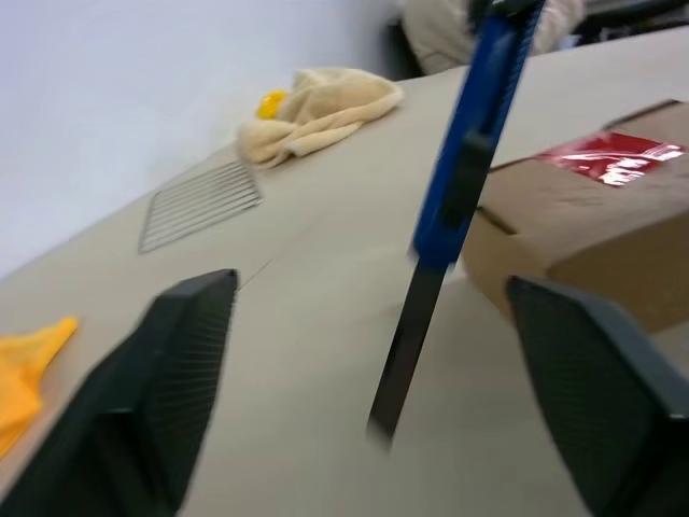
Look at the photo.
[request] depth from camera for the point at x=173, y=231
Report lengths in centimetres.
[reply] Approximately 53.3 centimetres.
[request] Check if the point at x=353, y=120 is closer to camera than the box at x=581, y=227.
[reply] No.
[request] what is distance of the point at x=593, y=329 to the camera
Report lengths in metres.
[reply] Approximately 0.070 metres.
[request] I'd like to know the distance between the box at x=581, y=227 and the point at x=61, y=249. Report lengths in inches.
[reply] Approximately 27.1 inches.
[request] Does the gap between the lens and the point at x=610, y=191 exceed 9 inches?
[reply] No.
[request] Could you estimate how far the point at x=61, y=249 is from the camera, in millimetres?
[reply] Approximately 631 millimetres.
